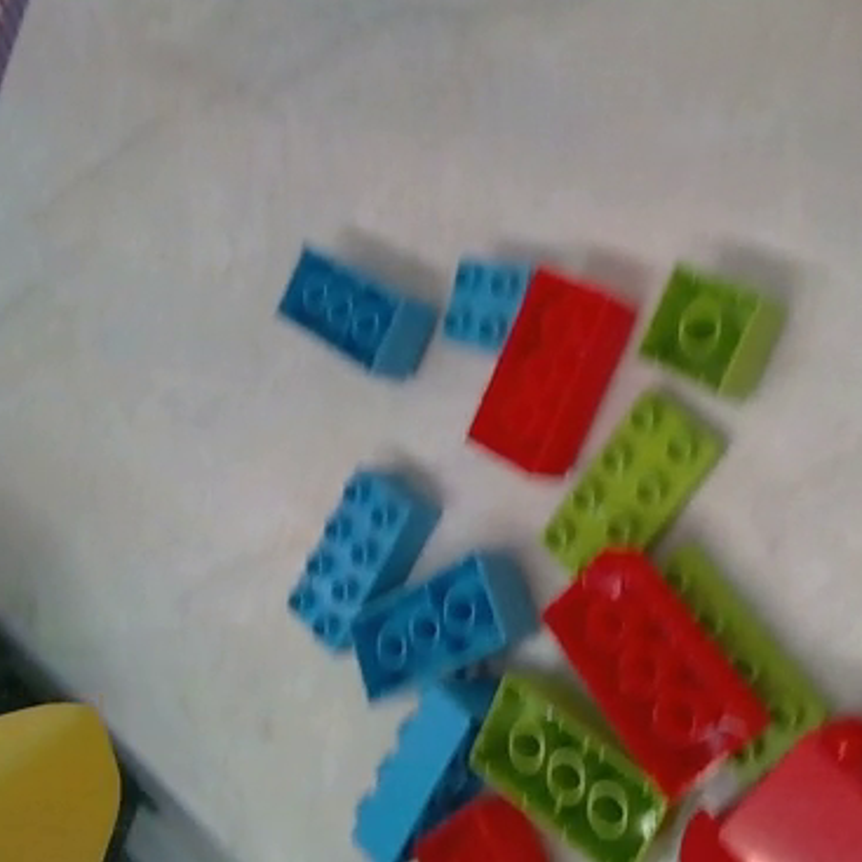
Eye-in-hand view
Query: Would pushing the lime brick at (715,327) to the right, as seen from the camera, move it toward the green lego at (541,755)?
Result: No
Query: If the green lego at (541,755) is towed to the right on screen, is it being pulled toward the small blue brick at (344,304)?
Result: No
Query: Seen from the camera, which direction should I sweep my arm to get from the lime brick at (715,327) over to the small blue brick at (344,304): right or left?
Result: Left
